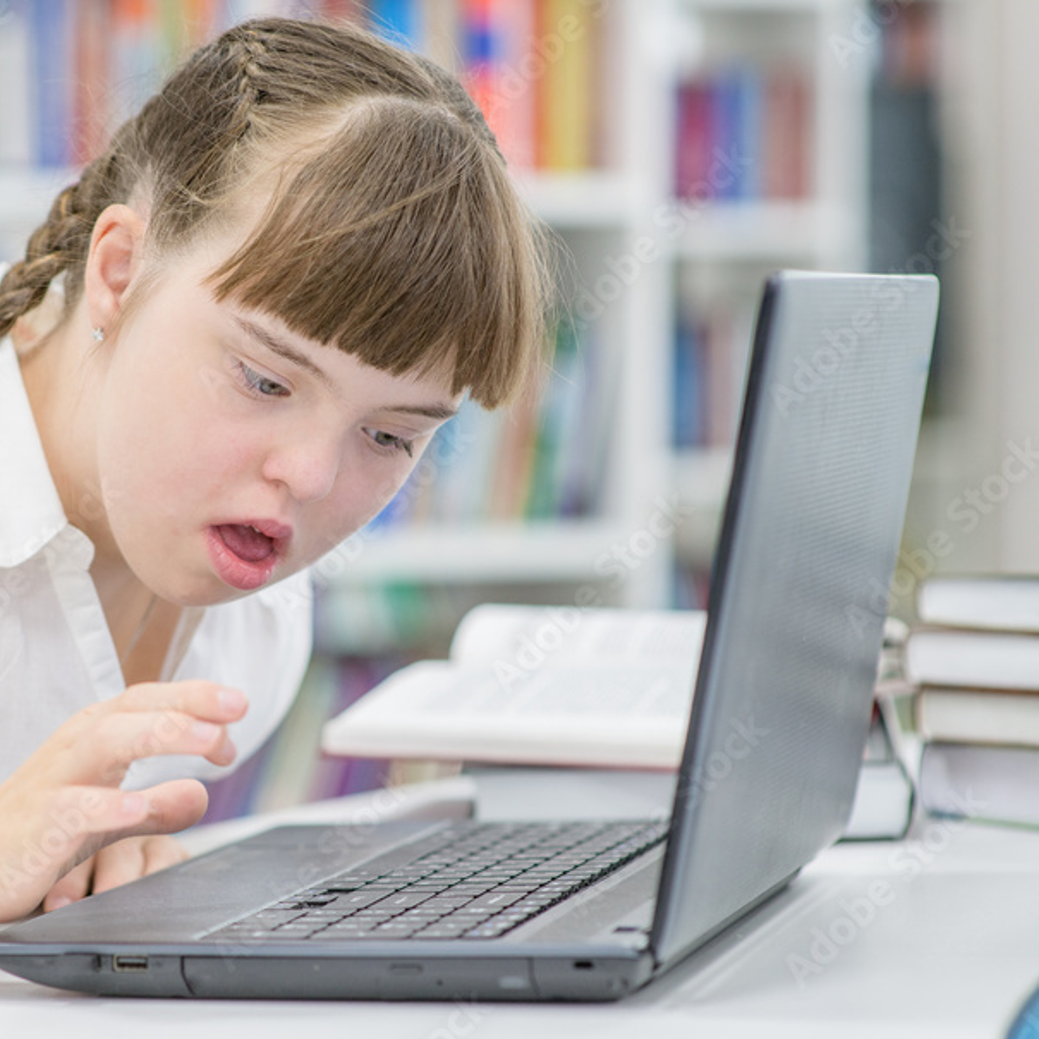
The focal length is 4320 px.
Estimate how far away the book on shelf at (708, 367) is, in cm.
488.8
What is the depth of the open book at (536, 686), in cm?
217.1
